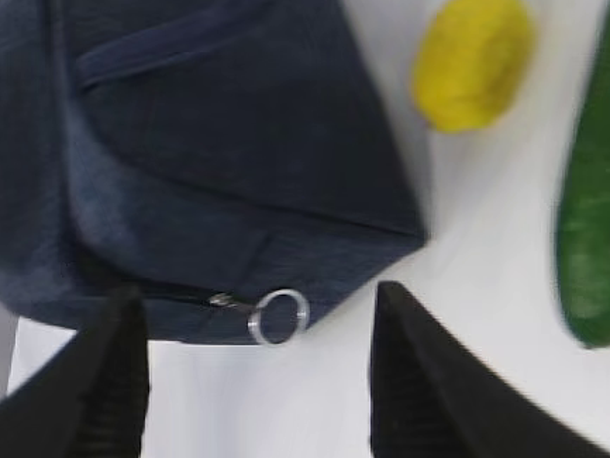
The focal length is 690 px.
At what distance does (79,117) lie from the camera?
10.31 inches

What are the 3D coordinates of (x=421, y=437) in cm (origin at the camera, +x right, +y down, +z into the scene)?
(1.5, 2.7, 9.3)

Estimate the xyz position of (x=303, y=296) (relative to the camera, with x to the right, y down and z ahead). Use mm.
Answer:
(-1, 36, 369)

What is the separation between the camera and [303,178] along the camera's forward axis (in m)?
0.31

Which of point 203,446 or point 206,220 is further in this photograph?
point 203,446

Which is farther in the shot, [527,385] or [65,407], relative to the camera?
[527,385]

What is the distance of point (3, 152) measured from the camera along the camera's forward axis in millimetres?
326

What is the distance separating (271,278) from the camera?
1.121 ft

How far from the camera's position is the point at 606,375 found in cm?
28.0

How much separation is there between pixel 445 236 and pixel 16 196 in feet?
0.68

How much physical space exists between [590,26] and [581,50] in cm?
1.1

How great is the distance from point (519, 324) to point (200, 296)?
5.74 inches

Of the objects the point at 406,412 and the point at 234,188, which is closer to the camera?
the point at 406,412

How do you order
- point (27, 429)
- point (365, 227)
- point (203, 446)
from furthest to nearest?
1. point (203, 446)
2. point (365, 227)
3. point (27, 429)

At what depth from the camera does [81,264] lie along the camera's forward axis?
292mm

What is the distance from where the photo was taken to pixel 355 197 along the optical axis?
33.3 cm

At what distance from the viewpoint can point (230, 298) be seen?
34.9cm

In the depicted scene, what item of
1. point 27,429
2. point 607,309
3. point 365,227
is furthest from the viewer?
point 365,227

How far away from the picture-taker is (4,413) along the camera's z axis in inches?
3.17

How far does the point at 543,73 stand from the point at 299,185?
12.0cm

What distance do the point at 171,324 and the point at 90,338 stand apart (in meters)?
0.26

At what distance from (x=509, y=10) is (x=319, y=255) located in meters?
0.14

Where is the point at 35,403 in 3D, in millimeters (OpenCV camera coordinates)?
(-32, 21, 82)
